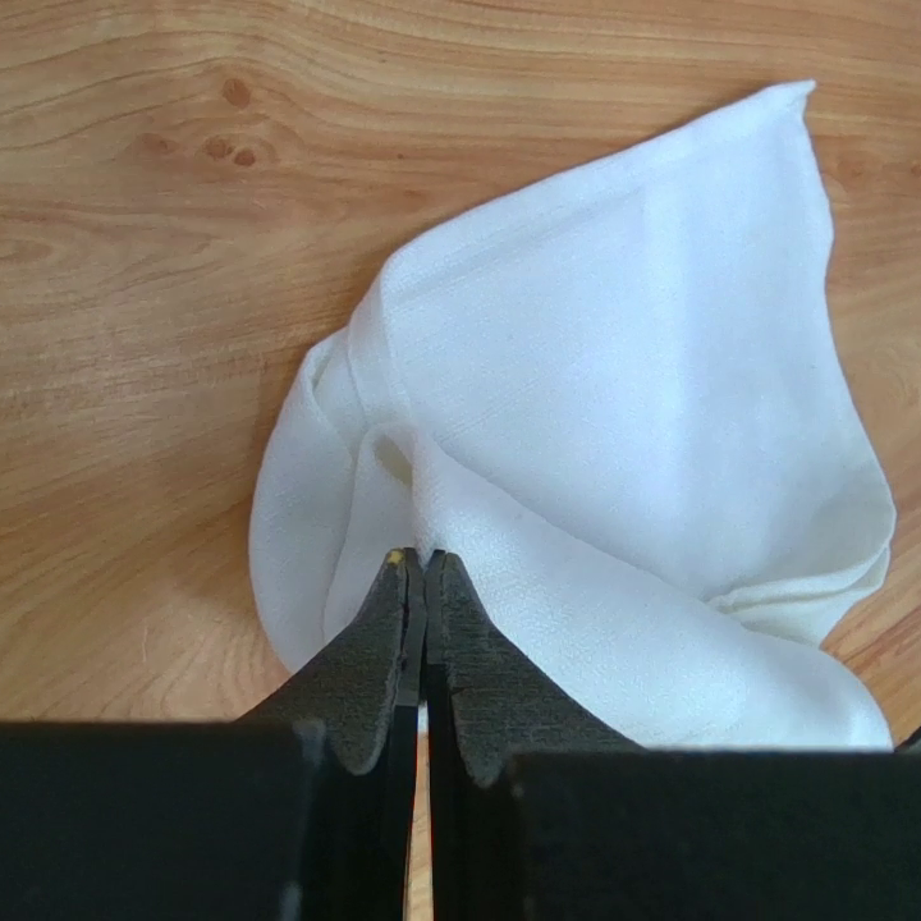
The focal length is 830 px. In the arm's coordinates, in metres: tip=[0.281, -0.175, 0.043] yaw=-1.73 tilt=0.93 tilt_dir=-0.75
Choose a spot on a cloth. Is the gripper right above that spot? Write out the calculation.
Cloth: pixel (568, 413)
Going straight down, the gripper lands at: (343, 544)
Gap right in the picture ≈ 0.071 m
Gap up in the picture ≈ 0.024 m
Picture right, in the arm's axes = (cos(yaw), sin(yaw)) = (cos(-1.73), sin(-1.73)) = (-0.159, -0.987)
Picture up, in the arm's axes = (-sin(yaw), cos(yaw)) = (0.987, -0.159)
Move = gap right × picture right + gap up × picture up = 0.071 × (-0.159, -0.987) + 0.024 × (0.987, -0.159) = (0.012, -0.074) m
New position = tip + move = (0.281, -0.175) + (0.012, -0.074) = (0.293, -0.249) m
Distance to move = √(0.012² + (-0.074)²) = 0.075 m
Lined up (within 0.02 m)? 0.075 ≥ 0.02, so no
